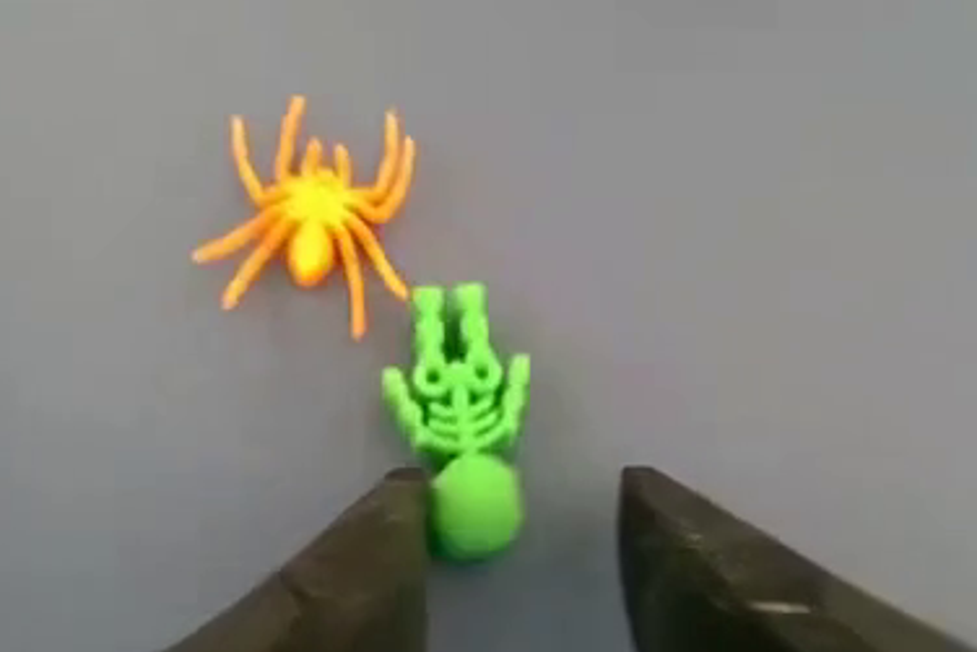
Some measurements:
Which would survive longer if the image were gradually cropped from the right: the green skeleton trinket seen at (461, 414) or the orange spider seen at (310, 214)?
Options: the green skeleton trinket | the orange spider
the orange spider

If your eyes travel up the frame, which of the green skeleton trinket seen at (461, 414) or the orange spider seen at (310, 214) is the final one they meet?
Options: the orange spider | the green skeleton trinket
the orange spider

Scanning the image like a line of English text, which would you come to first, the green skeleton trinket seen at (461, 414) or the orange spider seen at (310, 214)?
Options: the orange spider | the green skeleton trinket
the orange spider

